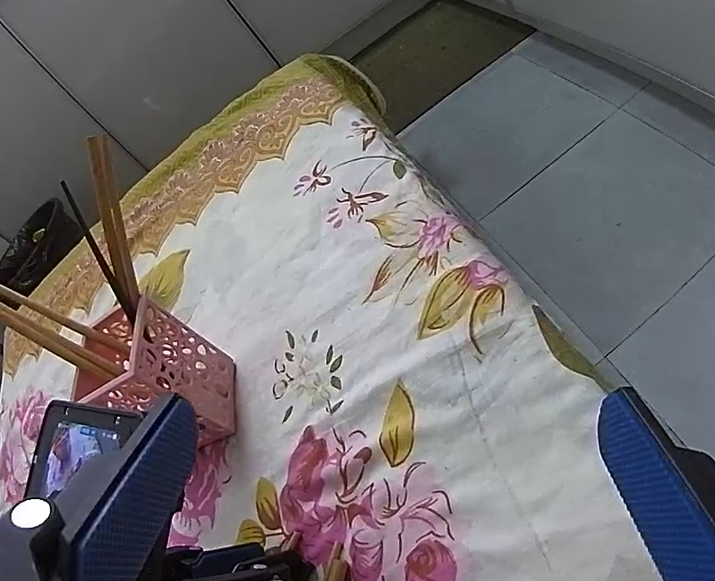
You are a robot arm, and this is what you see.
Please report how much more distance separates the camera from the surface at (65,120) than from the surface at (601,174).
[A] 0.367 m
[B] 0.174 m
[A] 0.367 m
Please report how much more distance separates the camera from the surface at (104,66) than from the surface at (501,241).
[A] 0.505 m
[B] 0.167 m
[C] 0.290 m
[C] 0.290 m
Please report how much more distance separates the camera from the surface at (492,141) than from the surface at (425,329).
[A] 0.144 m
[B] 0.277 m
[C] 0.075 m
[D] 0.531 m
[D] 0.531 m
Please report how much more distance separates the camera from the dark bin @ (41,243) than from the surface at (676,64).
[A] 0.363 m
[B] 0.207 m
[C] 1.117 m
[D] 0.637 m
[A] 0.363 m
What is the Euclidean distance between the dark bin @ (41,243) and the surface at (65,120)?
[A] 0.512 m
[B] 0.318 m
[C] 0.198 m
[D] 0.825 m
[B] 0.318 m
